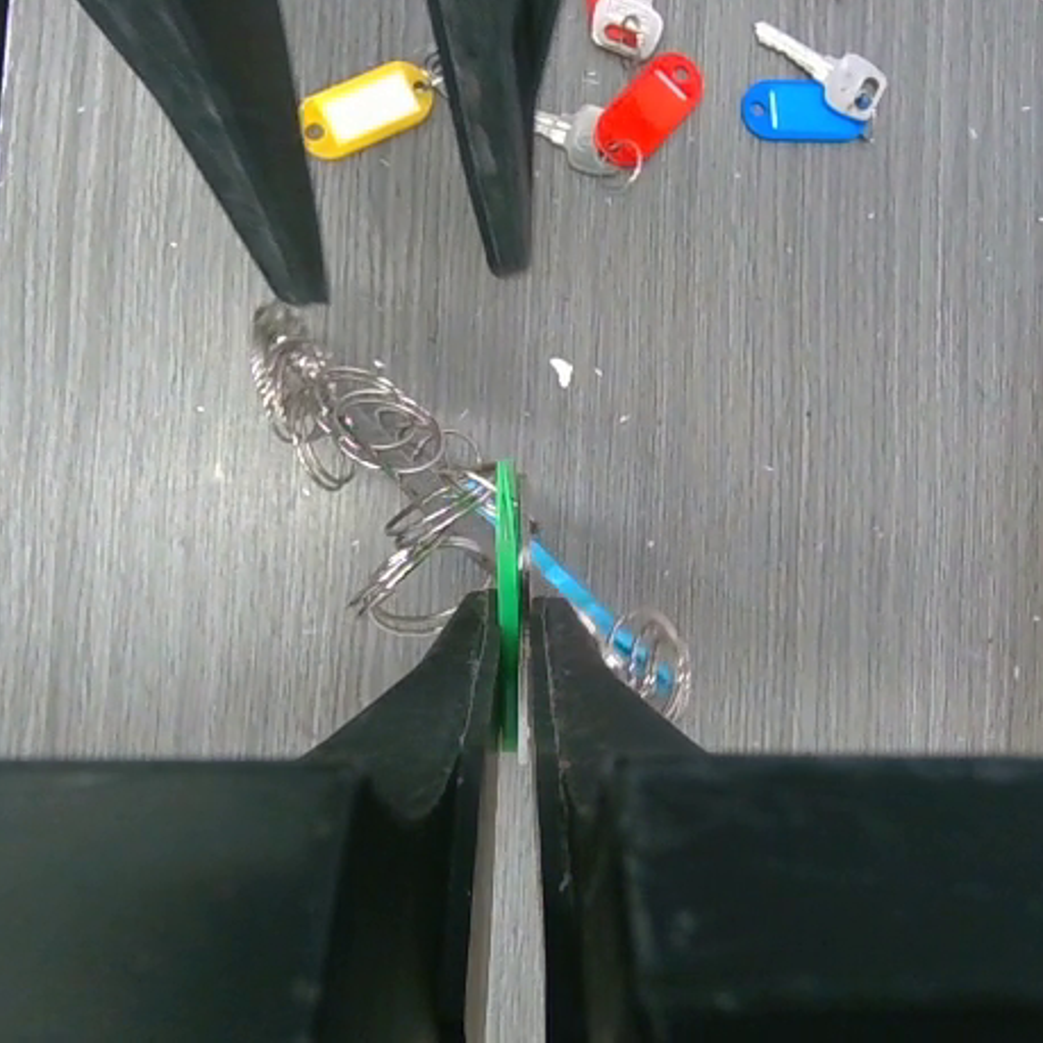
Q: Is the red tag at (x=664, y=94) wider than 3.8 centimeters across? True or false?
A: false
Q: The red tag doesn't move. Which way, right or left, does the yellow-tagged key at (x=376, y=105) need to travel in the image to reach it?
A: right
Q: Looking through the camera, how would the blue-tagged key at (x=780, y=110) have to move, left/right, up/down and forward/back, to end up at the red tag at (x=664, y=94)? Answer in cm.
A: 4.3 left; 0.3 up; 0.7 back
